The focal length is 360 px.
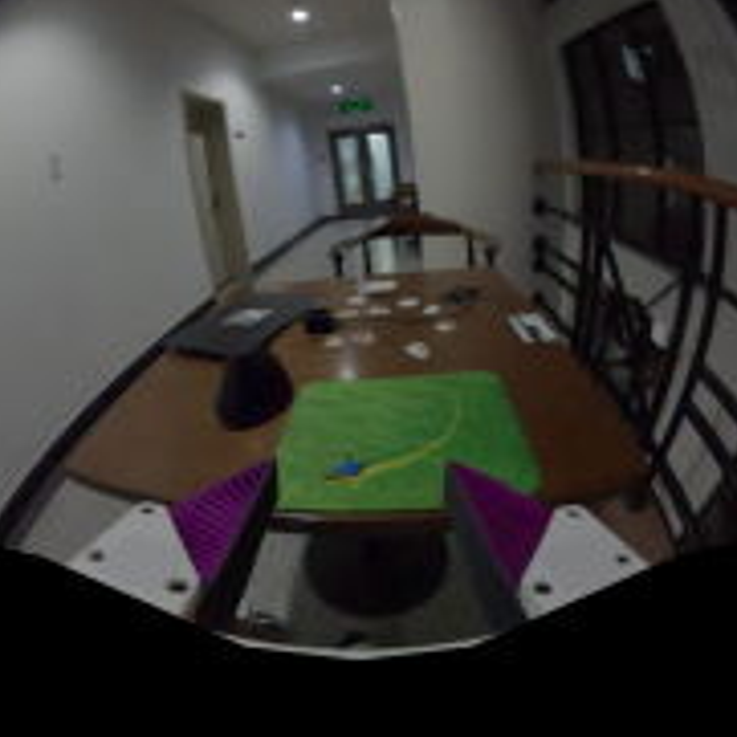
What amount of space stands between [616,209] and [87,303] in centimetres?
634.9

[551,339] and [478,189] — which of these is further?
[478,189]

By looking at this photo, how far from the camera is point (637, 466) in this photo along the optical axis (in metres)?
0.27

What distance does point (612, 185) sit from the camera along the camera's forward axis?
396.1cm

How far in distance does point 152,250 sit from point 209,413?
2319 mm

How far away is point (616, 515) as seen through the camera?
74.3cm

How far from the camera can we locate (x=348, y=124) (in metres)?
5.67

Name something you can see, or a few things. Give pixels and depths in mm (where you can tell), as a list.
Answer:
- green mat [409,429]: 377 mm
- railing [661,193]
- long wooden table [189,421]: 419 mm
- door [217,177]: 3098 mm

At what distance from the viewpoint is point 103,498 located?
1172 mm

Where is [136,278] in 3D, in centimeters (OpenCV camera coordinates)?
(-156.3, -57.1, 197.3)

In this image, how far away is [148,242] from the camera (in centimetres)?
205.0

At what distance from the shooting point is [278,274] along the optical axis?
371.4cm

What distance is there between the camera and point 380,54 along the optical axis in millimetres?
3211

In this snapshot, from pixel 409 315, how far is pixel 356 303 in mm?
134

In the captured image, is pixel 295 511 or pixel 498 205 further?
pixel 498 205

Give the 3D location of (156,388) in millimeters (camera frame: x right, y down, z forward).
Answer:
(-333, 39, 492)

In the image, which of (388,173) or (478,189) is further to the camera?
(388,173)

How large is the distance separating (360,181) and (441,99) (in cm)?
549.3
